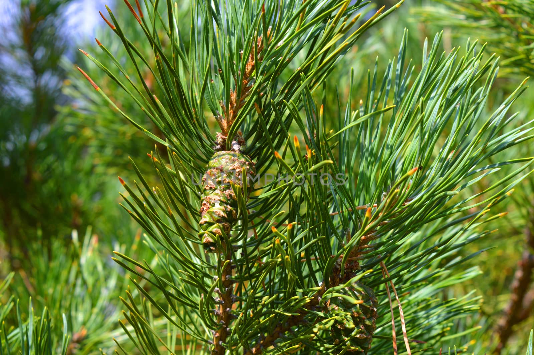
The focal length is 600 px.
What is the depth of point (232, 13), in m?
0.275
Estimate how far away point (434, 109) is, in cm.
26.7
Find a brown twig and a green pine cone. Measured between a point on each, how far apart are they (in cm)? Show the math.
Brown twig: pixel (242, 94), depth ≈ 28.1 cm
Green pine cone: pixel (222, 194), depth ≈ 26.2 cm
Offset in the image plane ≈ 4.7 cm
Depth offset = 28.1 - 26.2 = 1.9 cm
Straight-line distance = sqrt(offset in the image plane^2 + depth offset^2) = sqrt(4.7^2 + 1.9^2) = 5.1 cm
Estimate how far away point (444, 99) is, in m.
0.268
